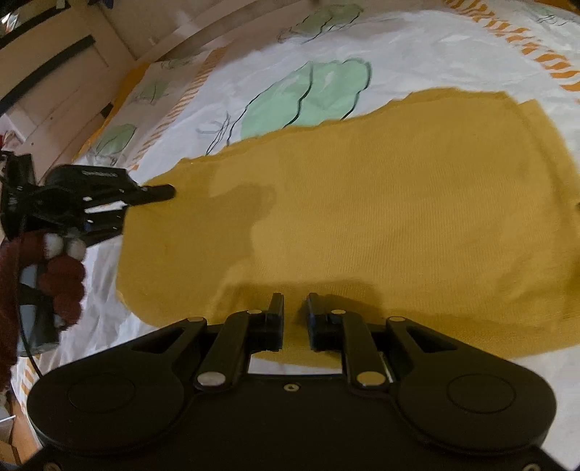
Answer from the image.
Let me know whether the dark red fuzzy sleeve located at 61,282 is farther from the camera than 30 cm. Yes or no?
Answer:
No.
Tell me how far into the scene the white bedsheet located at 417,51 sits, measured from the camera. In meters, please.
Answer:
0.311 m.
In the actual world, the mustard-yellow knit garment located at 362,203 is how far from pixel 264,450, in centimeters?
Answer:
16.8 cm.
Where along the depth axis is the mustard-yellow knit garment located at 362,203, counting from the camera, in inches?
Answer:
7.2 in.
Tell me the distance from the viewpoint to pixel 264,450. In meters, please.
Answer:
0.037 m.
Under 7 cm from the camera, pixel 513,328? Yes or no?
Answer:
No.
